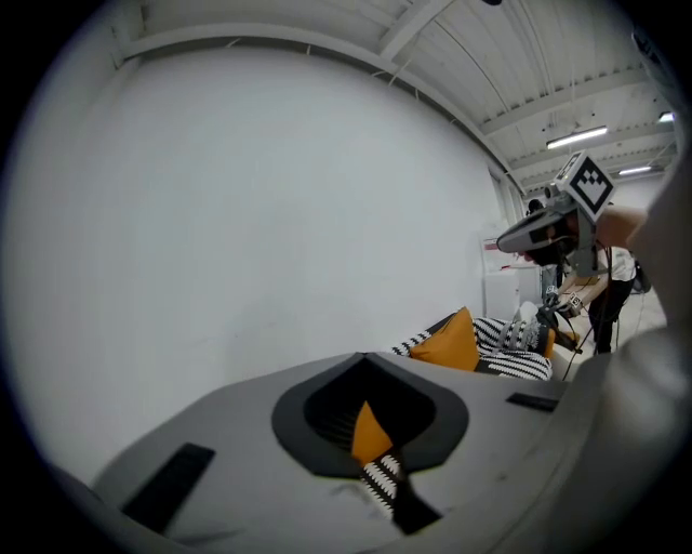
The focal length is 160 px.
Q1. How much distance lies between the spot at pixel (446,236) and the smaller cushion at (451,342), point to point in m? Reply in plain English.
A1. approx 0.713 m

Q2. Report the depth value at the spot at pixel (454,146). Give it in m. Reply in plain English.
A2. Looks like 1.268 m.

Q3. Measure how far the spot at pixel (263,369) and the spot at pixel (267,248) are from each other. Give it in m. Reply in plain English.
A3. 0.454 m or so.

